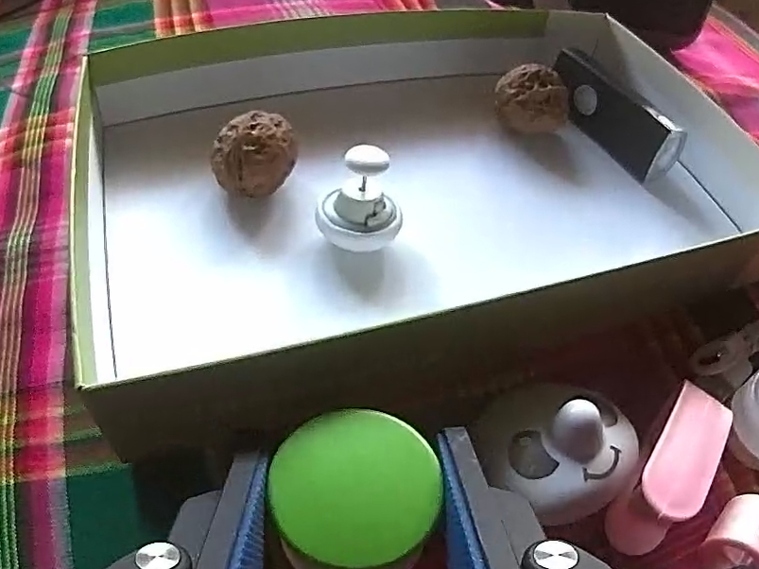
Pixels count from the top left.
how far the white round toy at [555, 445] from the shallow box at [219, 317]
Round it.
Answer:
9 centimeters
width of the green lid at [355, 483]? Round it.
Answer:
3 centimeters
Checking: how far is the shallow box at [219, 317] from my camera right now? Round it.
Answer:
16 centimeters
